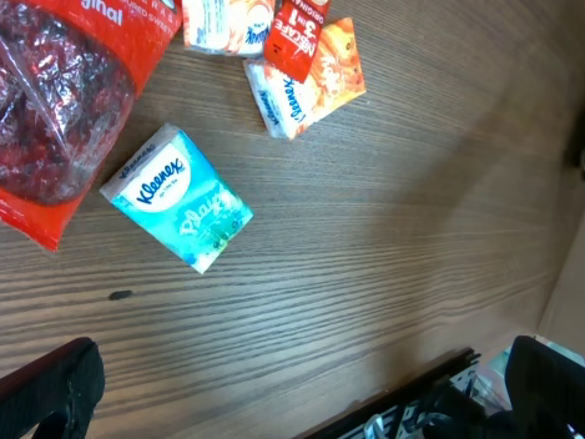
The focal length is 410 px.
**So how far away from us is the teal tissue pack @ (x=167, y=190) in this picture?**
Approximately 8.2 inches.

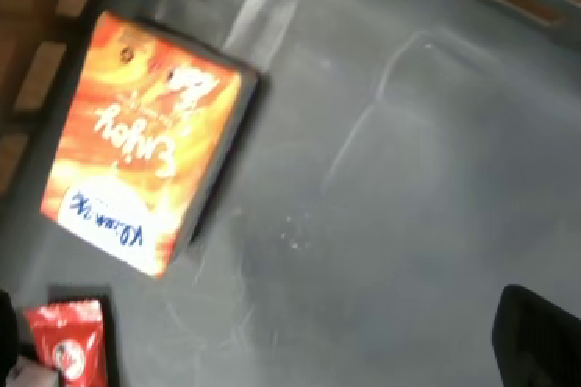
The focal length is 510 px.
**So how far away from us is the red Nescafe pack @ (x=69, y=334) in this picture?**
Approximately 8.0 inches.

